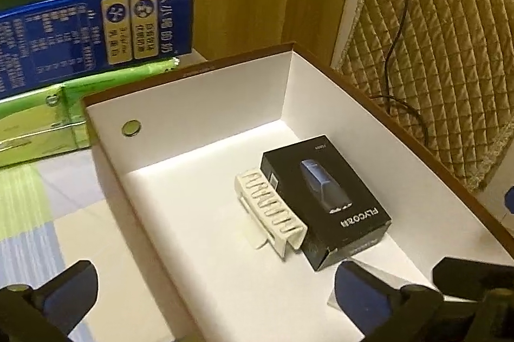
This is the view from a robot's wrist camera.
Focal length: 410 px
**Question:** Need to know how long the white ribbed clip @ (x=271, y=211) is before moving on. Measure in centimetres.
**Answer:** ~8.9 centimetres.

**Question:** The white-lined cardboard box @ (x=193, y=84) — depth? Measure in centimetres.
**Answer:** ~39.3 centimetres.

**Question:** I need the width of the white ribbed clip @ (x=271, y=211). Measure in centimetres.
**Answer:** ~3.2 centimetres.

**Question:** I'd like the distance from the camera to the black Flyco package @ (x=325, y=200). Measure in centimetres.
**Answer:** ~36.7 centimetres.

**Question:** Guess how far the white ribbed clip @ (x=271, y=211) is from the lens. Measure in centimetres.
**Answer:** ~35.8 centimetres.

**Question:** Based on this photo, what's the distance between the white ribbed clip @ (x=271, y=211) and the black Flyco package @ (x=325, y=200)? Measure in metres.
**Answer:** ~0.053 metres.

